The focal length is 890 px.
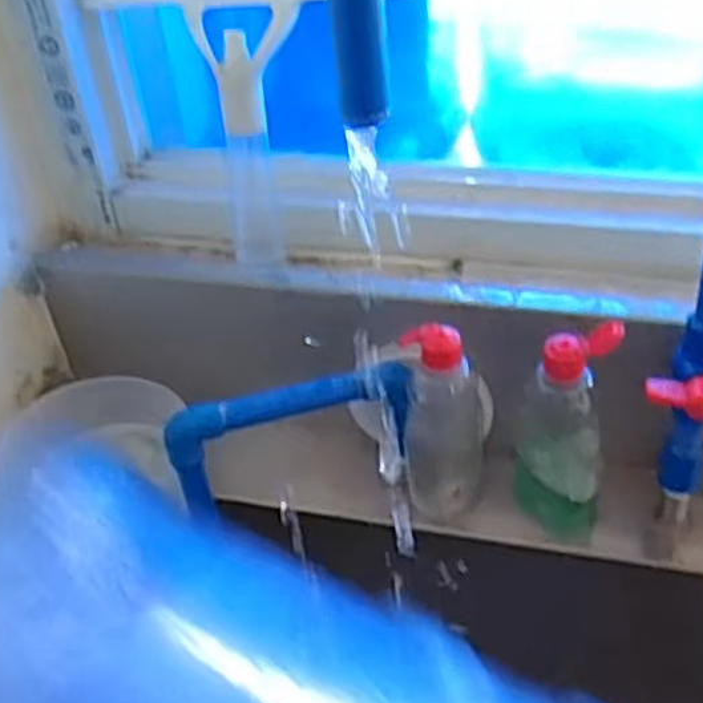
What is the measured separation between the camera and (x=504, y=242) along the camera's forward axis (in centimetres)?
70.9

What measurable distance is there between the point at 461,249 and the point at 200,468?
0.270 meters

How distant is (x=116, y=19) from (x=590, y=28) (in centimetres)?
160.2

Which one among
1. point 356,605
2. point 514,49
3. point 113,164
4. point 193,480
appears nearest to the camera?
point 356,605

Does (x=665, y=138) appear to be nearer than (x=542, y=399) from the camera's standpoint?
No

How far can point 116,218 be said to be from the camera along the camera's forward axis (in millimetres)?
788

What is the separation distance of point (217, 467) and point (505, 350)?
0.282m

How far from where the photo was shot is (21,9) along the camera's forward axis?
0.679 metres

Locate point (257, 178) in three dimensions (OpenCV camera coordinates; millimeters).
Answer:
(-74, -135, 699)

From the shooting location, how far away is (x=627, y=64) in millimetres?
2057

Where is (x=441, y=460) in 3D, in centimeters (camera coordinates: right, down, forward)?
(6.6, 8.0, 65.5)

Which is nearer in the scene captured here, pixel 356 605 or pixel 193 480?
pixel 356 605

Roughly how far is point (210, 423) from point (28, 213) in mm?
285

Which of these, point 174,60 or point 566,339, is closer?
point 566,339

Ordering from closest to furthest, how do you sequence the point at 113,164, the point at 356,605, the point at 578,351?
the point at 356,605, the point at 578,351, the point at 113,164

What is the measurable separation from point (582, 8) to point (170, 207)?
5.089 feet

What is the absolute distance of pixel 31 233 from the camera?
77.4 cm

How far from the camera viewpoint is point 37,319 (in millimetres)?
778

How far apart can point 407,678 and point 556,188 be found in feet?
1.440

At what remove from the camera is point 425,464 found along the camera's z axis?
0.652 m

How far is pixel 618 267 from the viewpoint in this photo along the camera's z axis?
67.6cm

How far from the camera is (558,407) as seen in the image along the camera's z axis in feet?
1.956

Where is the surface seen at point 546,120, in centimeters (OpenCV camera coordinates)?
(21.3, -25.2, 96.0)
